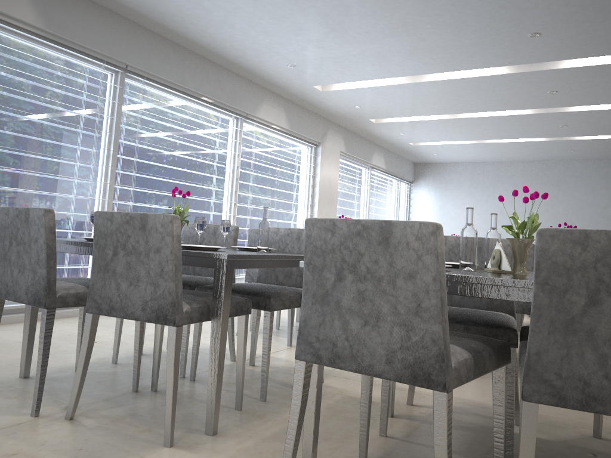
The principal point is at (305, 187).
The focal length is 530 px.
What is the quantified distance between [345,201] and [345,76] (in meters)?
3.34

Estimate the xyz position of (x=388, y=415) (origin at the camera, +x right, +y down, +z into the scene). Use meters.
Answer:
(0.34, 0.94, 2.16)

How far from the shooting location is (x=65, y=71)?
420 centimetres

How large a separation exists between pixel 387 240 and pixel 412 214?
33.5 ft

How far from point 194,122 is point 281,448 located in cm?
421

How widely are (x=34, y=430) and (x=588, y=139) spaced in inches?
328

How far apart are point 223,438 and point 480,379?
1653mm

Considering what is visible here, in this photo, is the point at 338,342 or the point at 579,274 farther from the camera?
the point at 338,342

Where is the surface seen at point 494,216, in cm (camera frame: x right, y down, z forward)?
(66, 10, 183)

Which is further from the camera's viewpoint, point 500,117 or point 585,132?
point 585,132

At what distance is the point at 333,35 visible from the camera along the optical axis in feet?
15.2

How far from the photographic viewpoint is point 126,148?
4.75m

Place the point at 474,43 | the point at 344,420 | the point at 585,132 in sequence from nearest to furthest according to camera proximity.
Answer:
the point at 344,420 → the point at 474,43 → the point at 585,132

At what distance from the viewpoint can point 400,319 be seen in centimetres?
125

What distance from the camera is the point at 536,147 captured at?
8.85 metres

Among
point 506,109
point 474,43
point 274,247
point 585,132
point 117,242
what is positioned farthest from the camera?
point 585,132

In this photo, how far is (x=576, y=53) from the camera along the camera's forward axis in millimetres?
4696

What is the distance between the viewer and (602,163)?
9.61 meters

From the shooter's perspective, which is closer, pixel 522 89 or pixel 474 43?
pixel 474 43

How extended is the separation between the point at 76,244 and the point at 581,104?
19.5ft

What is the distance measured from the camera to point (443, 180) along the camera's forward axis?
11.0m

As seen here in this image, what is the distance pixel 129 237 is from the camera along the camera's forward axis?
188 centimetres

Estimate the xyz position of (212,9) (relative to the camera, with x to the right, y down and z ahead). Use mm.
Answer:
(-748, -1434, 4254)
